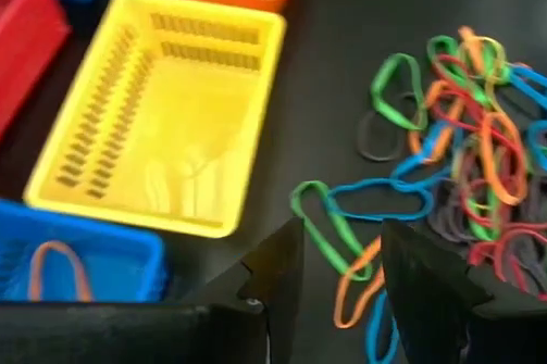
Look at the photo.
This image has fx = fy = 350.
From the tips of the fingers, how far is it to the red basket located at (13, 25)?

264 millimeters.

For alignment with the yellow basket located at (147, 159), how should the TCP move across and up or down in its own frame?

130 millimeters left, then 22 millimeters down.

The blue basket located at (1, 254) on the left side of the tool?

Yep.

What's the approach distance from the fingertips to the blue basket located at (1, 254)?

82 millimeters.

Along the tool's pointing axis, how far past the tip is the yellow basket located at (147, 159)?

143 millimeters.

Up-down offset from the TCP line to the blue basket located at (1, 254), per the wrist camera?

62 millimeters down.

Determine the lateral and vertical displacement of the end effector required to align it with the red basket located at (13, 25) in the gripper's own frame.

207 millimeters left, then 68 millimeters up.

